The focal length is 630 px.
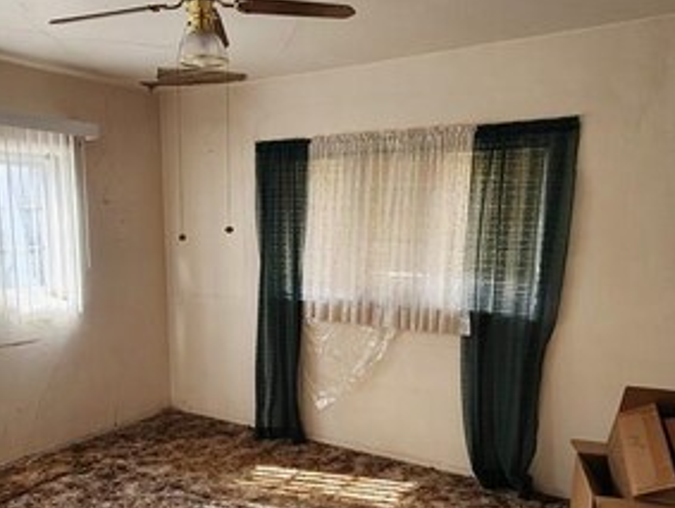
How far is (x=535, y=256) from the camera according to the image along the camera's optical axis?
10.5 feet

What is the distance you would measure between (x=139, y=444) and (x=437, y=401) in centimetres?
183

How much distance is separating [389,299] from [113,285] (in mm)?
1766

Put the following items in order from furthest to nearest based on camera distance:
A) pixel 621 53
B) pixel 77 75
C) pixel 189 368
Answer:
pixel 189 368, pixel 77 75, pixel 621 53

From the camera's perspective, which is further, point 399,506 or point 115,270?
point 115,270

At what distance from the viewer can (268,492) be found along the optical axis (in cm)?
314

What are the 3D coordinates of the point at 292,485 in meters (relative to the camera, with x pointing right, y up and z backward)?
(-0.26, -1.25, -3.24)

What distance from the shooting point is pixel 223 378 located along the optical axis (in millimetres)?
4208

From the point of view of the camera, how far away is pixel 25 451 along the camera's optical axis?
3344 mm

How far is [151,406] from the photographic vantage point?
4.24 m

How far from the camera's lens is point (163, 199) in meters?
4.28

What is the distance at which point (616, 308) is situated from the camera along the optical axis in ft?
10.1

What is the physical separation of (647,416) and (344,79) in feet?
7.38

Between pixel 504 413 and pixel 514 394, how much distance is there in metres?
0.12

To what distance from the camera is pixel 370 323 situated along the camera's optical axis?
3610 millimetres

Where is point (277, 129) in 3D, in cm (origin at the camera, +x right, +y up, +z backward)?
(-39, 71, -385)

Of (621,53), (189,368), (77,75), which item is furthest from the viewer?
(189,368)

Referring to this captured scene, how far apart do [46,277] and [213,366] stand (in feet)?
4.29

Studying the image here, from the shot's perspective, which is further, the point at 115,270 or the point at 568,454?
the point at 115,270

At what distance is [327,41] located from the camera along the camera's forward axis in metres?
3.13

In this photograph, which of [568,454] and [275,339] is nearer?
[568,454]

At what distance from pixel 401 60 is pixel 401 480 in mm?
2227

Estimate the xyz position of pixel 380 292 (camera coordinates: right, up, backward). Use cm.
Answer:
(21, -24, -357)
